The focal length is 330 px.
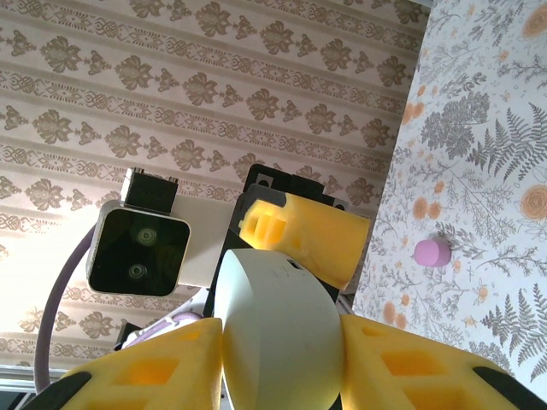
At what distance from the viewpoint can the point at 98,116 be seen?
67.9cm

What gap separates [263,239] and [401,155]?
2.051 ft

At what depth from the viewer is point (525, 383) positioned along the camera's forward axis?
35.6 centimetres

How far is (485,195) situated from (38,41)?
2.712 ft

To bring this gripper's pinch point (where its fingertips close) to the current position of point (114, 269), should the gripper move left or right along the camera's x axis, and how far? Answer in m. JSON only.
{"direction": "left", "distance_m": 0.077}

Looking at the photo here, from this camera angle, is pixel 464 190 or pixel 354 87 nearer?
pixel 464 190

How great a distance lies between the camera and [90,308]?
0.75 metres

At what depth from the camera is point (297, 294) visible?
0.09 m

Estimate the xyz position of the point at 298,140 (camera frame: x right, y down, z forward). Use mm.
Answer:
(51, -145, 756)

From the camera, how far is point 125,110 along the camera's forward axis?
68.6cm

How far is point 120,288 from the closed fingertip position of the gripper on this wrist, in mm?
100

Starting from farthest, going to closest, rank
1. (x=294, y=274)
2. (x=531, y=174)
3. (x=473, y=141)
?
(x=473, y=141) → (x=531, y=174) → (x=294, y=274)

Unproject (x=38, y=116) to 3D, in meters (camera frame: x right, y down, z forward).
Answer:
(-0.477, -0.177, 0.661)

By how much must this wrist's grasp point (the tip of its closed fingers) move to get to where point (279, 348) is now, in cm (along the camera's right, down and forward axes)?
(0.0, -0.3, -1.8)

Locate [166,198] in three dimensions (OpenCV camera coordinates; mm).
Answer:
(-56, -3, 170)

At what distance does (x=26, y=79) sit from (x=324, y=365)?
0.81m

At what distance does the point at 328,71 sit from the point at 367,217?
1.158 ft

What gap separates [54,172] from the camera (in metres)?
0.68

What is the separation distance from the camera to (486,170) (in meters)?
0.46

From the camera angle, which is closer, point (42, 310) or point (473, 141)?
point (473, 141)

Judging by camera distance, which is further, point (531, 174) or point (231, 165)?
point (231, 165)

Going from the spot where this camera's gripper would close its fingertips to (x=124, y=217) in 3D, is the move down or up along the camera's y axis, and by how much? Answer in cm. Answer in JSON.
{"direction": "up", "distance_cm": 3.0}

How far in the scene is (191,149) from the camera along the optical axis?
0.72m

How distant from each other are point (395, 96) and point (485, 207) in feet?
1.35

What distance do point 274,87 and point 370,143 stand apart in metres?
0.26

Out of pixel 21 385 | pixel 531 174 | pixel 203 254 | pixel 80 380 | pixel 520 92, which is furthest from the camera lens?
pixel 21 385

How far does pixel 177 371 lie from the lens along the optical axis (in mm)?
63
